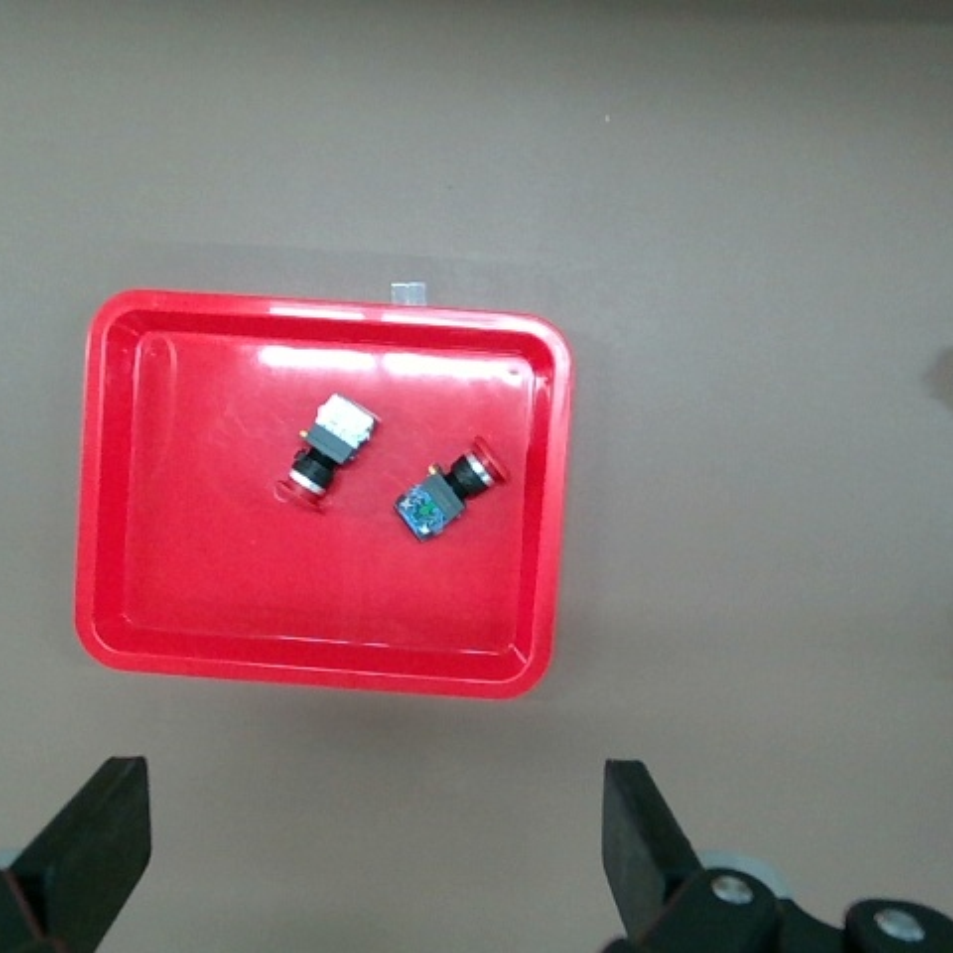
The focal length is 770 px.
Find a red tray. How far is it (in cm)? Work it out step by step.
Position in the image: (207, 576)
Endpoints: (83, 477), (562, 510)
Size in the image = √((562 − 83)² + (510 − 477)²) = 480 px
True size ≈ 32.7 cm
Depth = focal length × true size ÷ size in the image = 770 × 32.7 ÷ 480 = 52.5 cm
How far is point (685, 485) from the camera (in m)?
0.55
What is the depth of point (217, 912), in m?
0.57
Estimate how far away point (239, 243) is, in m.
0.55
